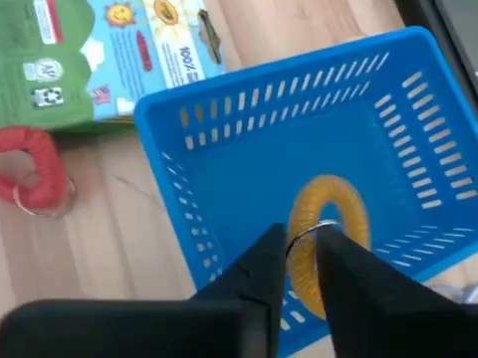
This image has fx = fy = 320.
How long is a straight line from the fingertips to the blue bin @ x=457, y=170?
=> Approximately 0.113 m.
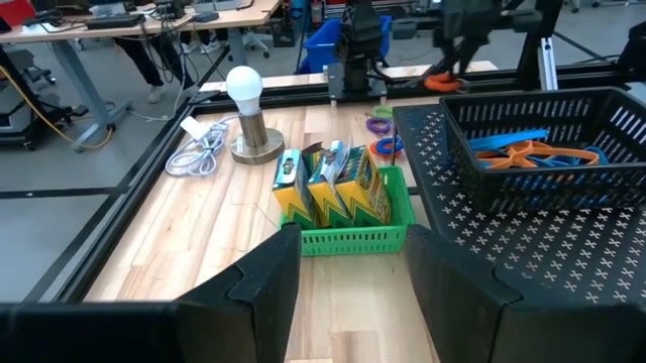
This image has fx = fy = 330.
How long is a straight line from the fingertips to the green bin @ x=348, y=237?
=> Approximately 0.273 m.
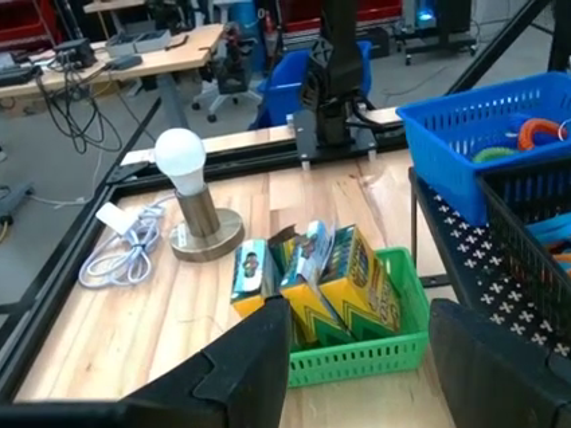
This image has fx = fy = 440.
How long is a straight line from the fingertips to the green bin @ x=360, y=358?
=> Approximately 0.264 m.
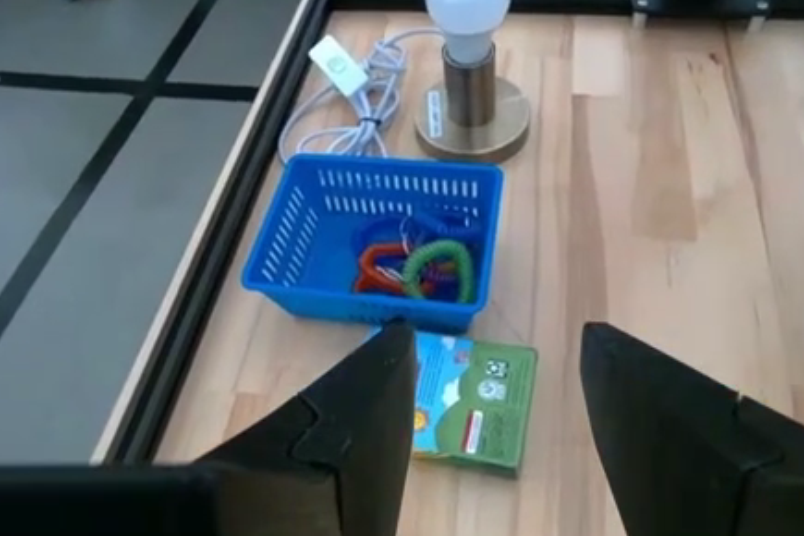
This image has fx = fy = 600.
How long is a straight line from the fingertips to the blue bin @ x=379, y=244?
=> Approximately 0.306 m.
